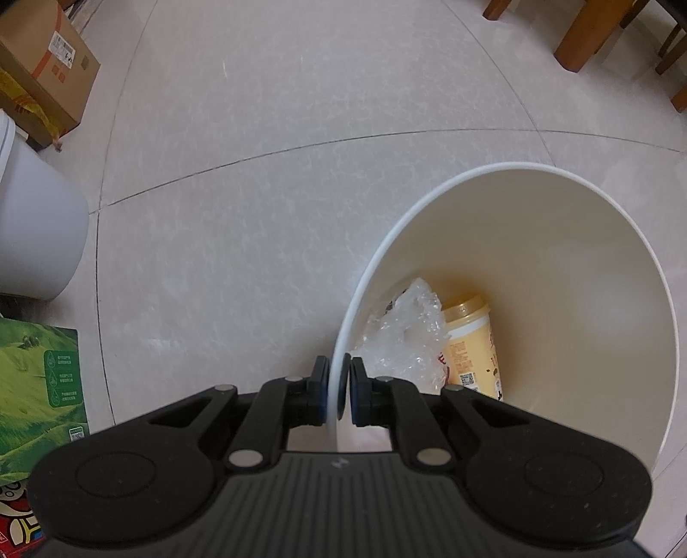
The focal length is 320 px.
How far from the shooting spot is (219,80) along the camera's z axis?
44.3 centimetres

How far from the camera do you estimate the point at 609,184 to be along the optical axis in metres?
0.436

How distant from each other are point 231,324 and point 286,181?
0.199 m

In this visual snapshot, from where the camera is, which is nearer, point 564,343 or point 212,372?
point 564,343

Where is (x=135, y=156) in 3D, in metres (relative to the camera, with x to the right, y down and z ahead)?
(-0.348, -0.217, 0.413)

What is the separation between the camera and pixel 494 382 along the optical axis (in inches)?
12.36

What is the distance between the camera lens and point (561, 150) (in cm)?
44.3

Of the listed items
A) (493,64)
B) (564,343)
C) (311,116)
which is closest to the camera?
(564,343)

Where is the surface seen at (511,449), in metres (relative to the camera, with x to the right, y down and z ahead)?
(0.036, 0.035, 0.055)

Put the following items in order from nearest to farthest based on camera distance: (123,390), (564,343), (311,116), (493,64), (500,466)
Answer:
1. (500,466)
2. (564,343)
3. (123,390)
4. (311,116)
5. (493,64)

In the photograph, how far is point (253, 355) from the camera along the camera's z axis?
1.197 ft

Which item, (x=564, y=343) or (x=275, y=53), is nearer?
(x=564, y=343)

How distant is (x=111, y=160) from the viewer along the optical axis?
41.1 cm

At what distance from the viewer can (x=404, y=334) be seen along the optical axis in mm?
275

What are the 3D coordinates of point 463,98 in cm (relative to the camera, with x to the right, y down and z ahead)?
(20.5, -32.3, 45.1)

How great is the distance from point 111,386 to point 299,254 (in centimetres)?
33.5

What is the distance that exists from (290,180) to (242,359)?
24.0 centimetres

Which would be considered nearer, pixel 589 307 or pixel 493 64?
pixel 589 307

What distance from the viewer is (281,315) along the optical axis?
375 mm

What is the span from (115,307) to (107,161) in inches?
10.59

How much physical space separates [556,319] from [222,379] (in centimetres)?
36.6

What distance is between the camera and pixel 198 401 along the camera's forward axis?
0.261ft

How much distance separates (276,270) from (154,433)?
0.333 meters
